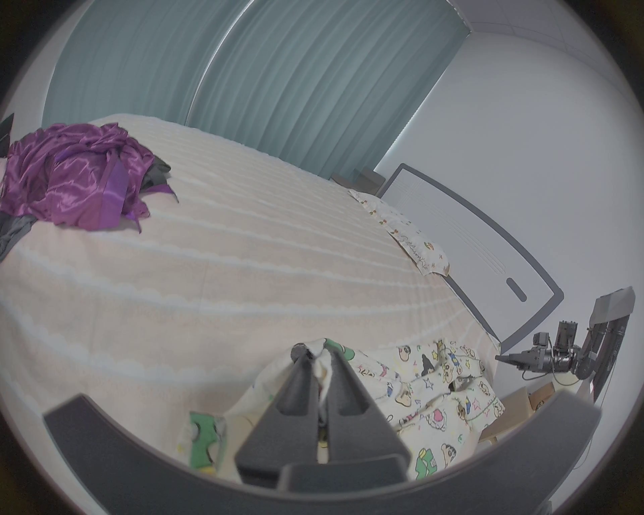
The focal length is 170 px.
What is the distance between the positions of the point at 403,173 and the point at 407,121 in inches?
23.38

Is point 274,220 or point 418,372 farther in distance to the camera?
point 274,220

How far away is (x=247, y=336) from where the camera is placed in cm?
16.8

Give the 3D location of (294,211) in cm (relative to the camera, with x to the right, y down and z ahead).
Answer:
(-7.4, -12.7, 47.2)

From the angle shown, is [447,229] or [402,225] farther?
[447,229]

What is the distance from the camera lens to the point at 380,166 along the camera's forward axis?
60.48 inches

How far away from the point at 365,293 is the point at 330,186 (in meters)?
0.893

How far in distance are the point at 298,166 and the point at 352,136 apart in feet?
1.832

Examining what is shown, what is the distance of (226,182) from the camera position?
0.402 m

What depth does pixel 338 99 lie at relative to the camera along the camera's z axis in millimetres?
1052

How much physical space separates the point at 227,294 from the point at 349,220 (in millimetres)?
579

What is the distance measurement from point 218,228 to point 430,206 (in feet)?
4.243

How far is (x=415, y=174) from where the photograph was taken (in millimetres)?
1221

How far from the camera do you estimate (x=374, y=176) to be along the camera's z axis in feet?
4.985

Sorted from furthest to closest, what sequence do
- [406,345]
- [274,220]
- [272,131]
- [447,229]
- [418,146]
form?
[418,146]
[272,131]
[447,229]
[274,220]
[406,345]

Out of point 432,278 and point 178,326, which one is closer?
point 178,326

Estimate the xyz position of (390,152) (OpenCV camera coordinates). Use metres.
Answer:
(0.675, -1.021, 1.460)

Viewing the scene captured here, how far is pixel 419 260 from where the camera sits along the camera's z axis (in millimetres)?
712

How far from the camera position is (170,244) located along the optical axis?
7.47 inches

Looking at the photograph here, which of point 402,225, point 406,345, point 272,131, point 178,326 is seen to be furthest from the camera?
point 272,131

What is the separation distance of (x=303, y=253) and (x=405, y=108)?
72.03 inches

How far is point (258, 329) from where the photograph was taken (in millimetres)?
181

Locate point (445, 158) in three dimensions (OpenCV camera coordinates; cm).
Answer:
(93.1, -74.4, 101.9)
